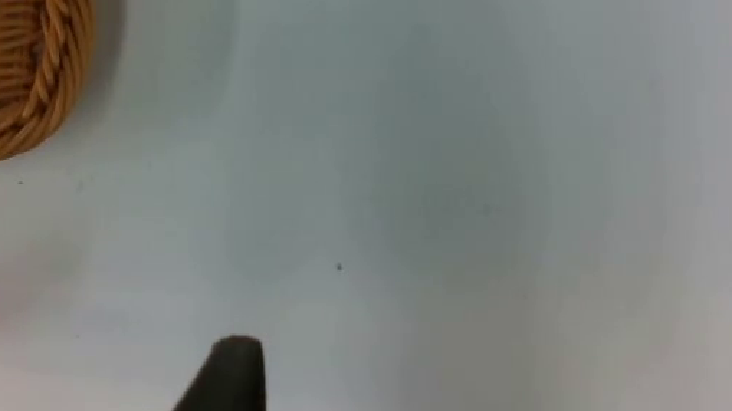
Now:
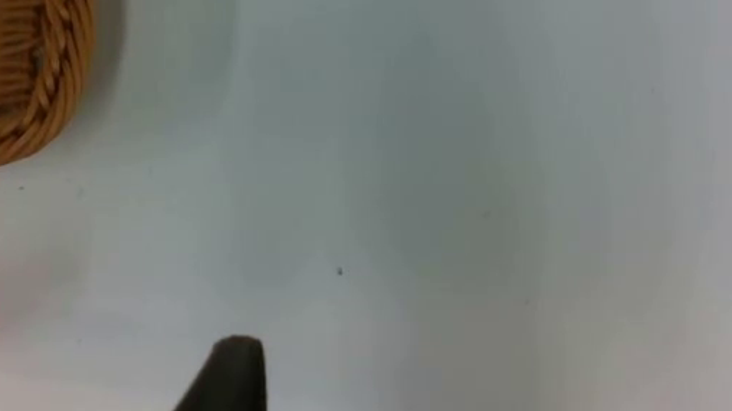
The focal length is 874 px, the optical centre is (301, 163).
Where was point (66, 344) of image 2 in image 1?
[65, 338]
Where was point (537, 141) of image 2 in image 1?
[535, 138]
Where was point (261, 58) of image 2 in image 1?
[260, 54]
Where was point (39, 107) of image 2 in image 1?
[39, 101]
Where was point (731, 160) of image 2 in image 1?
[728, 157]
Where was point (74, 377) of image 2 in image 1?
[72, 371]
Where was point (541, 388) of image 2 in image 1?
[539, 384]
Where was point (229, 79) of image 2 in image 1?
[228, 75]
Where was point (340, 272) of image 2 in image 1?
[338, 267]
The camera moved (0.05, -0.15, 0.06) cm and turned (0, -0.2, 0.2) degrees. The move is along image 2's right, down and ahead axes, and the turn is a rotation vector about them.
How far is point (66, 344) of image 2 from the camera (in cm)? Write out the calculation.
Same point in image 1: (65, 338)
Lens distortion: small
With the camera's turn undone = (65, 338) rotated by (0, 0.2, -0.2) degrees = (69, 339)
Shift in y = 339 - 344 = -5 px, too small to triangulate
Depth by eye ≈ 35.4 cm
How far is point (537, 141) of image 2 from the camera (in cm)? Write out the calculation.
Same point in image 1: (535, 138)
Lens distortion: small
With the camera's turn undone = (535, 138) rotated by (0, 0.2, -0.2) degrees = (538, 137)
Shift in y = 137 - 141 = -4 px, too small to triangulate
Depth by eye ≈ 36.5 cm
